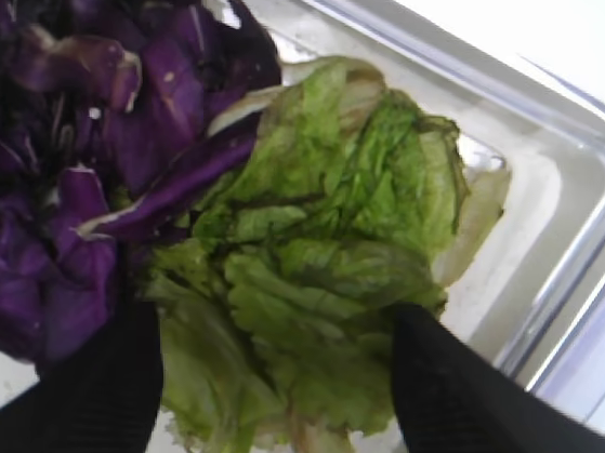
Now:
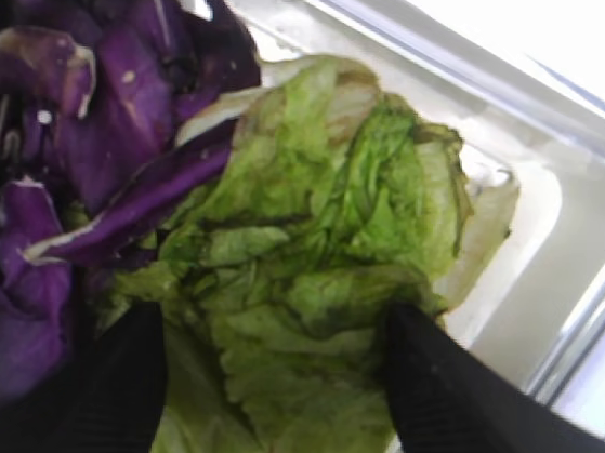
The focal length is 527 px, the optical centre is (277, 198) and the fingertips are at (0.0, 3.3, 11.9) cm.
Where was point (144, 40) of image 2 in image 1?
[182, 46]
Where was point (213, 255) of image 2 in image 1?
[239, 232]
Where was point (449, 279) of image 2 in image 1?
[449, 255]
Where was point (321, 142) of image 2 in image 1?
[334, 131]
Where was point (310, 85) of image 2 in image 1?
[324, 83]
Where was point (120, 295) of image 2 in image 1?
[157, 269]
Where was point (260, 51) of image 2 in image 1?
[281, 54]
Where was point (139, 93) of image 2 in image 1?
[177, 91]
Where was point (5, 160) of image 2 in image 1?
[60, 151]
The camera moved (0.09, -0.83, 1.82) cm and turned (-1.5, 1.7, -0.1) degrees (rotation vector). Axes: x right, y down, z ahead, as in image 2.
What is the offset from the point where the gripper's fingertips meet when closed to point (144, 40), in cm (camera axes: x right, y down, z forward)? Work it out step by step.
In image 1: (182, 46)
Lens distortion: small
Without the rotation = (182, 46) rotated by (1.5, -1.7, 0.1) degrees = (165, 30)
Disparity in x = 165 − 144 = 21 px
Pixels from centre = 165 − 277 = -112 px
Depth = (focal length × move right − pixels from centre × move ahead) ÷ disparity = (527 × 0.09 − (-112) × 1.82) ÷ 21 = (47.43 − (-203.84)) ÷ 21 = 251.27 ÷ 21 = 12.0 cm
Right of the camera = (x − centre x) × depth ÷ focal length = (144 − 277) × 12.0 ÷ 527 = -3.0 cm
Down from the camera = (y − centre y) × depth ÷ focal length = (40 − 198) × 12.0 ÷ 527 = -3.6 cm
From the fingertips = (right, down, depth) − fingertips = (-3.0, -3.6, 12.0) − (0.0, 3.3, 11.9) = (-3.0, -6.9, 0.1) cm
Is that point where the fingertips would close? no
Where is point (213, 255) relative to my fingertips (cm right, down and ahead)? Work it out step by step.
In image 1: (239, 232)
Lens distortion: small
Without the rotation = (239, 232) rotated by (1.5, -1.7, 0.1) degrees = (223, 218)
Disparity in y = 218 − 255 = -37 px
Pixels from centre = 218 − 198 = 20 px
Depth = (focal length × move down − pixels from centre × move ahead) ÷ disparity = (527 × (-0.83) − 20 × 1.82) ÷ (-37) = (-437.41 − 36.4) ÷ (-37) = -473.81 ÷ (-37) = 12.8 cm
Right of the camera = (x − centre x) × depth ÷ focal length = (213 − 277) × 12.8 ÷ 527 = -1.6 cm
Down from the camera = (y − centre y) × depth ÷ focal length = (255 − 198) × 12.8 ÷ 527 = 1.4 cm
From the fingertips = (right, down, depth) − fingertips = (-1.6, 1.4, 12.8) − (0.0, 3.3, 11.9) = (-1.6, -1.9, 0.9) cm
Is that point where the fingertips would close? no
